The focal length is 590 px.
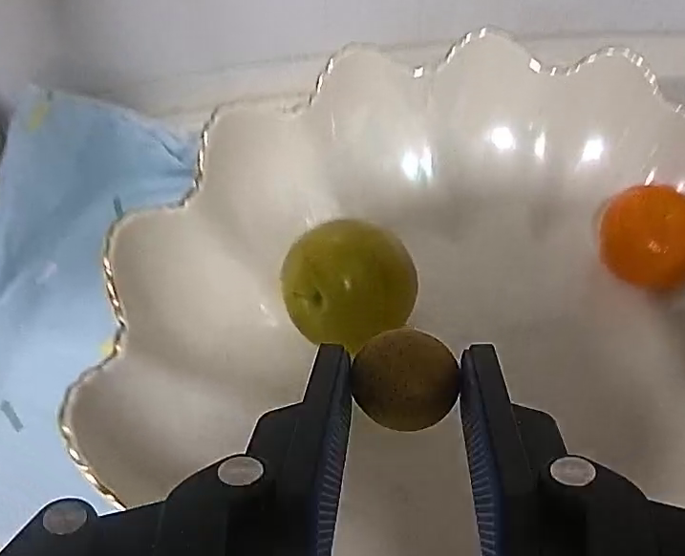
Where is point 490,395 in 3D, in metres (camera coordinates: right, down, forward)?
(0.026, 0.021, 0.100)

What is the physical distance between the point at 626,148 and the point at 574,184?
0.03 meters

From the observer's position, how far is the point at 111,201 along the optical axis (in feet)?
0.86

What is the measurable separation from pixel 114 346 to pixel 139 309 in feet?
0.05

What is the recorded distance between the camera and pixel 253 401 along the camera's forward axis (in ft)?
0.67

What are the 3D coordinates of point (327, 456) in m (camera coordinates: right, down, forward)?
(-0.003, 0.028, 0.088)

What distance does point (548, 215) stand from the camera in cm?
24.5

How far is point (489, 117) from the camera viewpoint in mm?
244

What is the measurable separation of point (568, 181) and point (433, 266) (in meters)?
0.07

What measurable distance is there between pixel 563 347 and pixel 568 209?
2.52 inches

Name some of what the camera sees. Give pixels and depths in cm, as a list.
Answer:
- orange (652, 234): 20.5 cm
- pale blue cloth (50, 251): 25.5 cm
- green fruit (348, 280): 19.4 cm
- bowl (604, 156): 23.5 cm
- speckled brown fruit (405, 380): 11.3 cm

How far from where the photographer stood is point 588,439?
0.20 metres

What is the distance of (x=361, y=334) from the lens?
20.1 centimetres

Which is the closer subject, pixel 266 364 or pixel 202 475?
pixel 202 475

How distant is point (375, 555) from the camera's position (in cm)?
17.4

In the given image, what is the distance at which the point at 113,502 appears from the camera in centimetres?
14.0

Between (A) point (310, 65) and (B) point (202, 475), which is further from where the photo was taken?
(A) point (310, 65)

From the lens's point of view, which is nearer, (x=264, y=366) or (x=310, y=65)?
(x=264, y=366)
